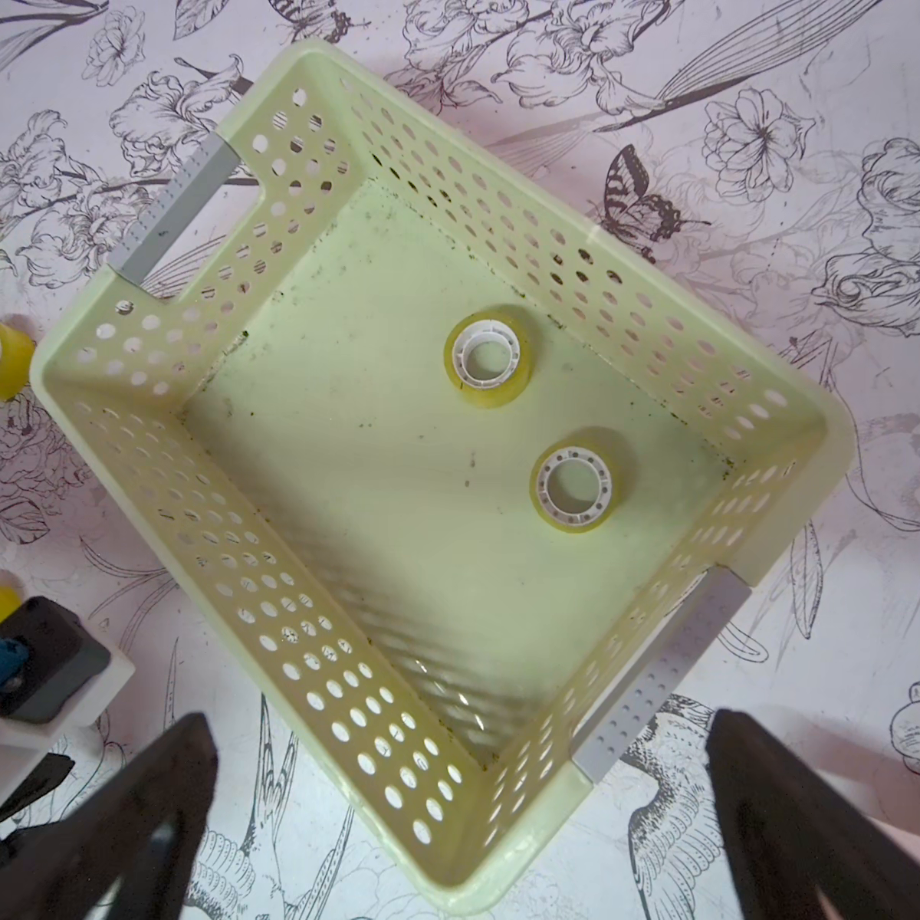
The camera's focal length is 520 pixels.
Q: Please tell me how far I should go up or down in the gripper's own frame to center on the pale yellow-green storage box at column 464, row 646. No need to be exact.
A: 0.11 metres down.
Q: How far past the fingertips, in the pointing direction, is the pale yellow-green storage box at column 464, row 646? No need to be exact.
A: 0.13 metres.
